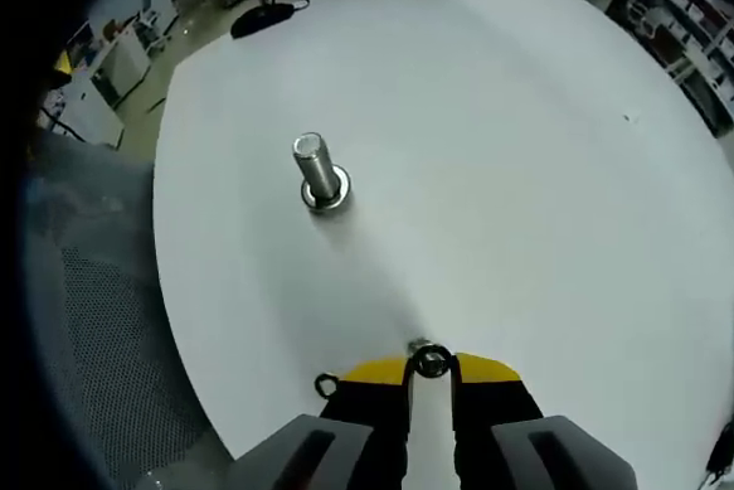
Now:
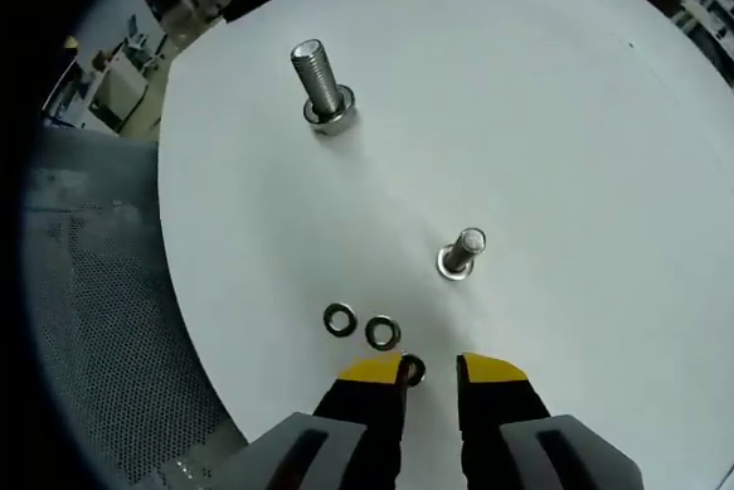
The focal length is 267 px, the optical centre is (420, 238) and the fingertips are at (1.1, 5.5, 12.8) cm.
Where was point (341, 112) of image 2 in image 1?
[338, 199]
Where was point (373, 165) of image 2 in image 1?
[369, 247]
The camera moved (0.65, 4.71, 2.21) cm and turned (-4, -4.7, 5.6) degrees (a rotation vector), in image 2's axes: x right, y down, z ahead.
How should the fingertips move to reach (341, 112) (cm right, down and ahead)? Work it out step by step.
In image 1: (338, 199)
Lens distortion: too large to triangulate
Depth ~ 15.2 cm
Right of the camera ~ -5.0 cm
Down from the camera ~ -8.0 cm
From the fingertips = (right, down, depth) - fingertips = (-5.0, -8.0, 15.2) - (1.1, 5.5, 12.8) = (-6.1, -13.5, 2.4) cm
If I closed now, would that point be between the fingertips? no
